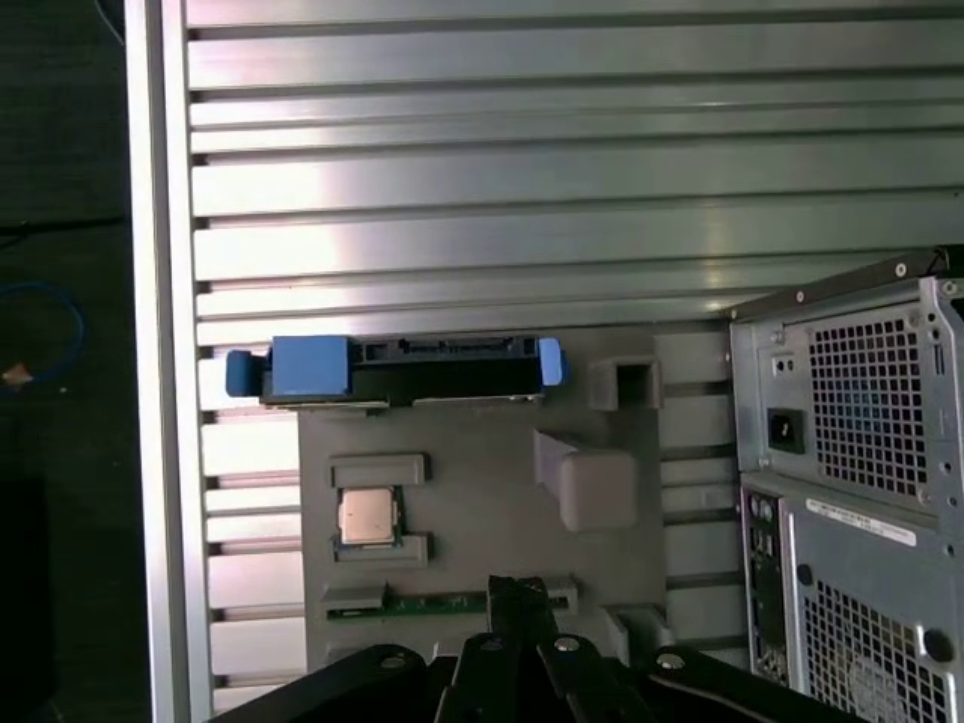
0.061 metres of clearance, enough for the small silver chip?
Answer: Yep.
